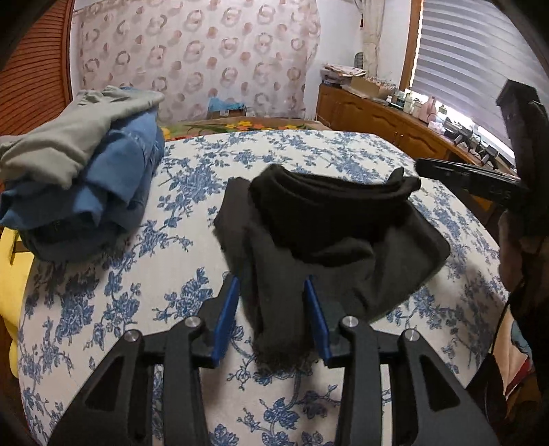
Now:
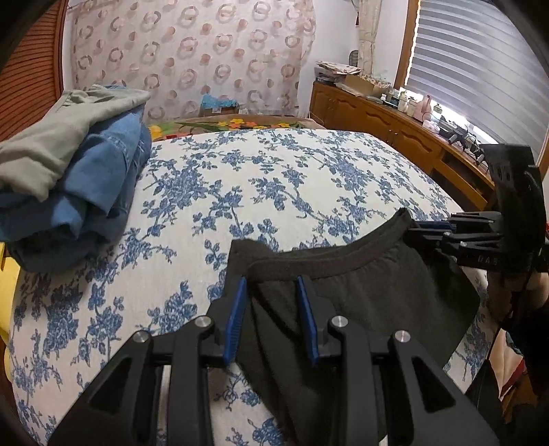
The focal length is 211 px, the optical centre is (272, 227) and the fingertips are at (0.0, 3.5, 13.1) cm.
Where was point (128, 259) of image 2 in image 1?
[145, 248]
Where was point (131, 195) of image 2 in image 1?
[148, 190]
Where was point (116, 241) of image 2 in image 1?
[133, 232]
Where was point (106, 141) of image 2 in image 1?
[127, 137]
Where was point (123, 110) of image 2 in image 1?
[141, 110]
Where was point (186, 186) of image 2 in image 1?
[200, 183]
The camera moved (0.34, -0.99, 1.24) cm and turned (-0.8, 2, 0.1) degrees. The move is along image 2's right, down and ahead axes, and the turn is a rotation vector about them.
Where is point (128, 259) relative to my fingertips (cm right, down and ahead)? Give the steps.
In image 1: (145, 248)
Lens distortion: too large to triangulate
Depth by eye ~ 14.4 cm
Right of the camera ~ -12.0 cm
Down from the camera ~ 2.6 cm
From the fingertips = (right, down, depth) - fingertips = (-12.0, 2.6, 14.4) - (0.0, 3.5, 13.1) = (-12.0, -0.9, 1.3) cm
Between the fingers? no
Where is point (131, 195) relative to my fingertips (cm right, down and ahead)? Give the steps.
In image 1: (148, 190)
Lens distortion: too large to triangulate
Depth by eye ~ 18.5 cm
Right of the camera ~ -14.9 cm
Down from the camera ~ -3.4 cm
From the fingertips = (right, down, depth) - fingertips = (-14.9, -3.4, 18.5) - (0.0, 3.5, 13.1) = (-14.9, -6.9, 5.4) cm
Between the fingers? no
